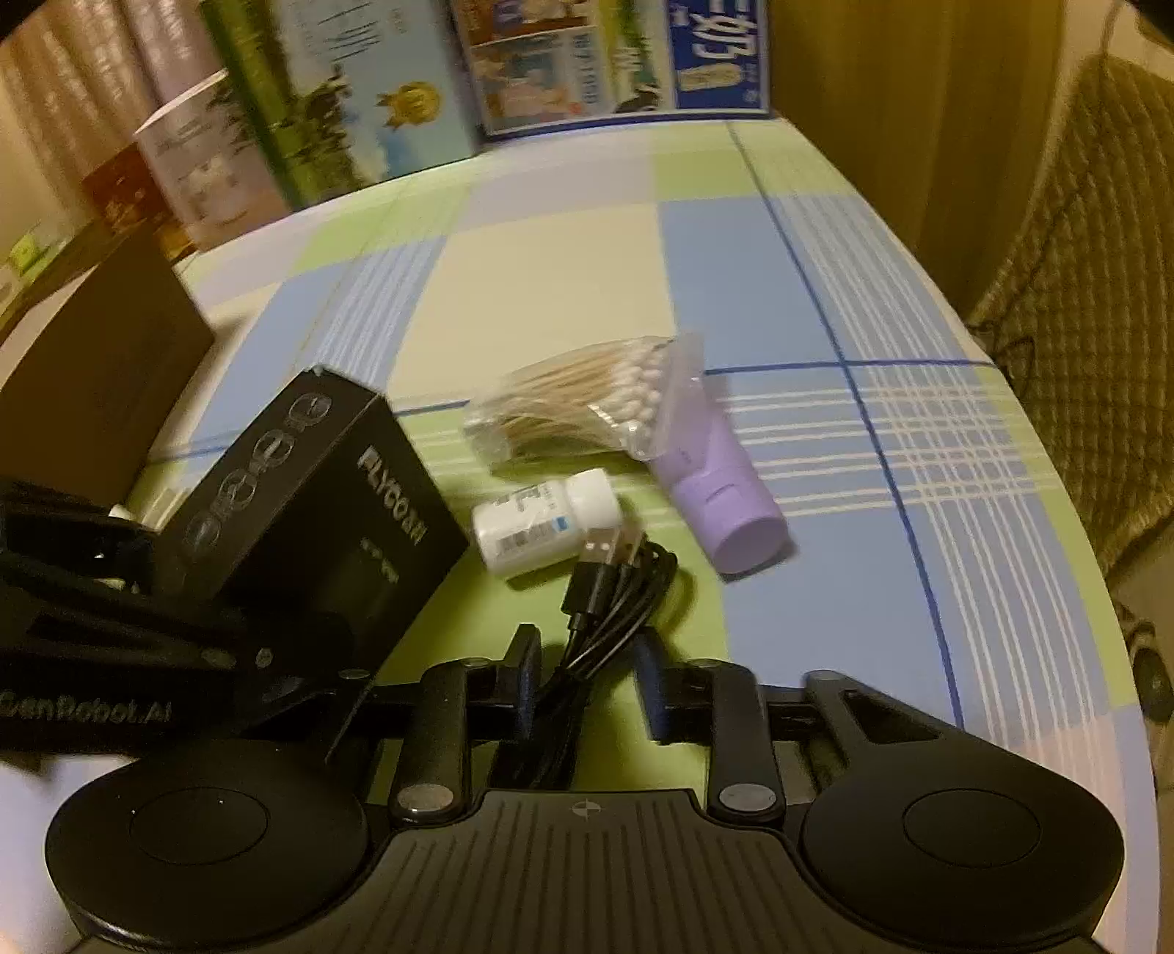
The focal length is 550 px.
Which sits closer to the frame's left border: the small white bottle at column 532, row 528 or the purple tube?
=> the small white bottle
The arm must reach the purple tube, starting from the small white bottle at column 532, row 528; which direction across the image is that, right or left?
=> right
